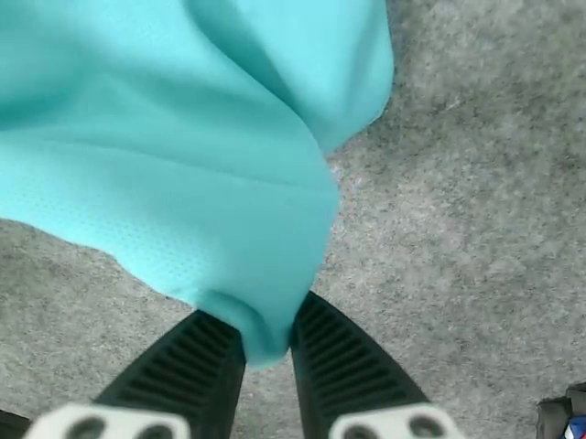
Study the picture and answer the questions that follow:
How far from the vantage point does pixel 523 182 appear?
0.180 metres

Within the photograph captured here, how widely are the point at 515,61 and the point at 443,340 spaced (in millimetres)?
143

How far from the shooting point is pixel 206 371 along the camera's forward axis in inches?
3.61

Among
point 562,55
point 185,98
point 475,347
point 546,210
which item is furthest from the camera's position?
point 475,347

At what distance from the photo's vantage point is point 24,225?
0.199 metres

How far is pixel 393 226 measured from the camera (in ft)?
0.631

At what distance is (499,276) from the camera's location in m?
0.204

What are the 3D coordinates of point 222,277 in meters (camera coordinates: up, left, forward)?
(-0.016, 0.022, 0.113)

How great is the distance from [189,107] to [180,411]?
0.084 m

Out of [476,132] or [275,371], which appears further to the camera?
[275,371]

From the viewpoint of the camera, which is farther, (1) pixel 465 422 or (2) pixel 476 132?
(1) pixel 465 422

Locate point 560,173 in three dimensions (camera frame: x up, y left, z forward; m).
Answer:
(0.020, -0.111, 0.177)

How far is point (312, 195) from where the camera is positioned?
12.5 centimetres

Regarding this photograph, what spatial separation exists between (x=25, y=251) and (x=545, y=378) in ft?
0.943

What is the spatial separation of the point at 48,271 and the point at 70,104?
12.2 centimetres

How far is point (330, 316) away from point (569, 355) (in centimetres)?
18.7

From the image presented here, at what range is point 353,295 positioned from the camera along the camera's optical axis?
0.698 ft

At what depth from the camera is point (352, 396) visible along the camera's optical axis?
3.30 inches

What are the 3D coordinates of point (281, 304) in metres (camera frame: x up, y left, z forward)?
(-0.024, 0.006, 0.120)

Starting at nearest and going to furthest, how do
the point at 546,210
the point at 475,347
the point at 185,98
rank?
1. the point at 185,98
2. the point at 546,210
3. the point at 475,347

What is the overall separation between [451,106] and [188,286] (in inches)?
4.85

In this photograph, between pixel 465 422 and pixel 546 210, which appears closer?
pixel 546 210

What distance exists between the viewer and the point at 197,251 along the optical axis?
0.113m
